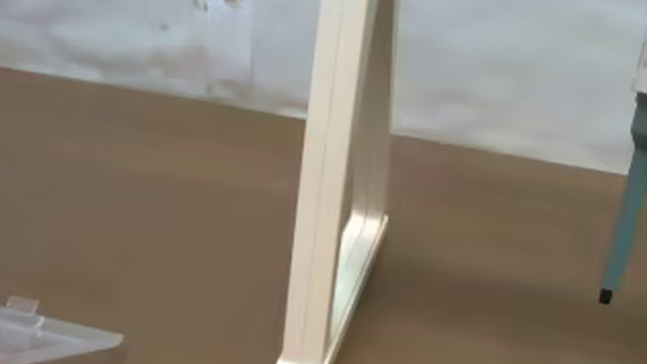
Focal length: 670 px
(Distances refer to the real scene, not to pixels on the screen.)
How far would I have to move to get from pixel (485,332) to pixel (627,122) in a straight line? -> I get 297 mm.
If I'm looking through this camera, how far away is pixel (493,264)? -> 448 mm.
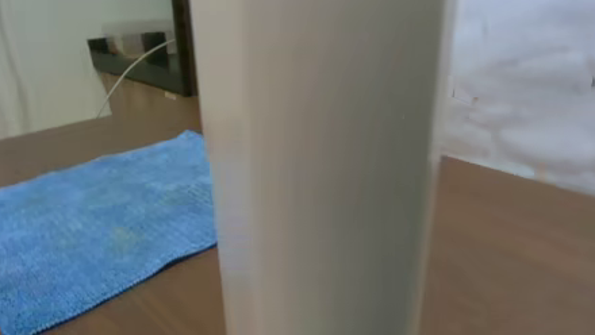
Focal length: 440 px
How far would I have to move to get from pixel (6,8) to pixel (50,191) in a straight line? -> I get 1096 mm.
If I'm looking through this camera, how far away is pixel (6,8)? -> 1332 mm.
